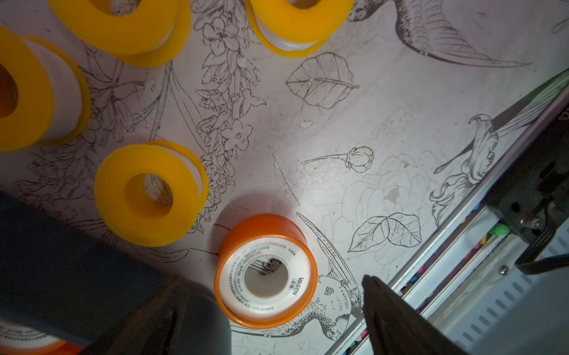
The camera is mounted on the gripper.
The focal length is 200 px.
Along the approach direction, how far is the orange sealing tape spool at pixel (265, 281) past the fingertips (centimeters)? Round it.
I'd say 4 cm.
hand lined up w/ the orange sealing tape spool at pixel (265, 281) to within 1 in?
no
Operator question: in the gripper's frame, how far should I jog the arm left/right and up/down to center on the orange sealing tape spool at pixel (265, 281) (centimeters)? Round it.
The gripper should go 1 cm to the left and 5 cm down.
